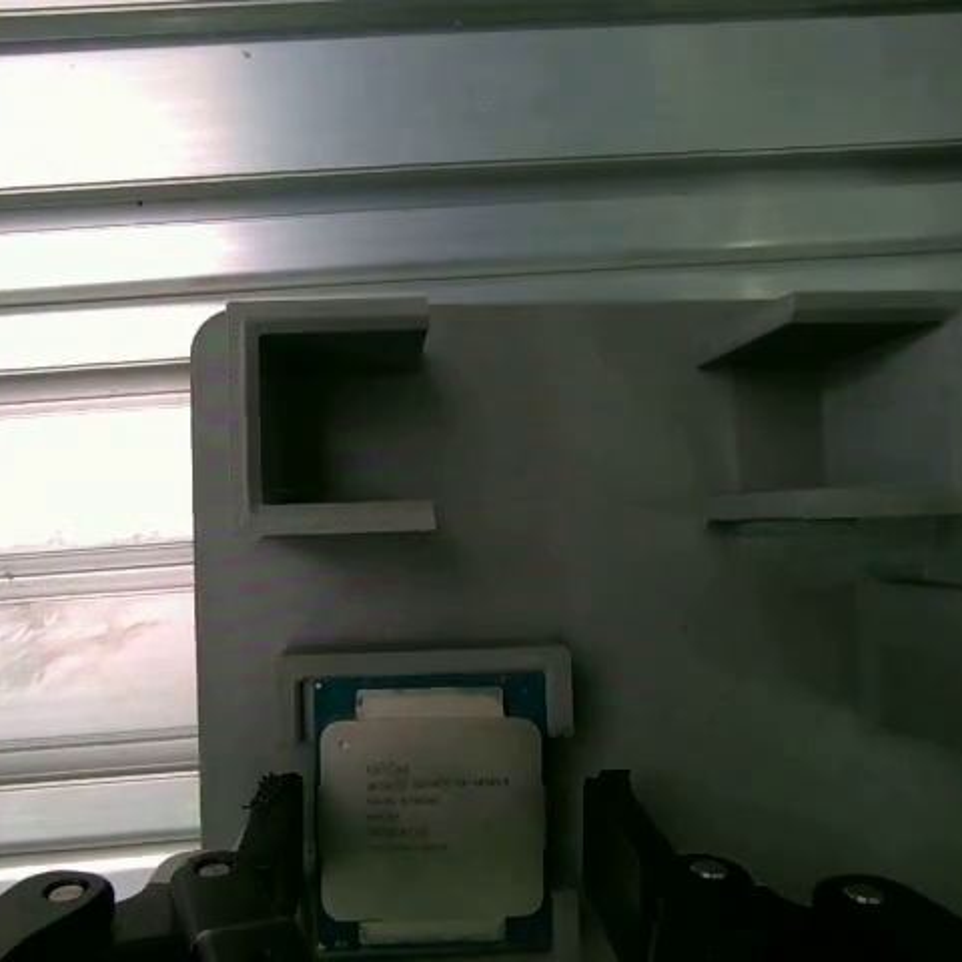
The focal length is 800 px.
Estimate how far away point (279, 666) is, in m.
0.156
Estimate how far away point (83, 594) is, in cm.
17.1
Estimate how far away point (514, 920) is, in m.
0.154
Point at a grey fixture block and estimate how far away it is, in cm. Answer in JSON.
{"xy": [854, 389], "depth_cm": 15.8}
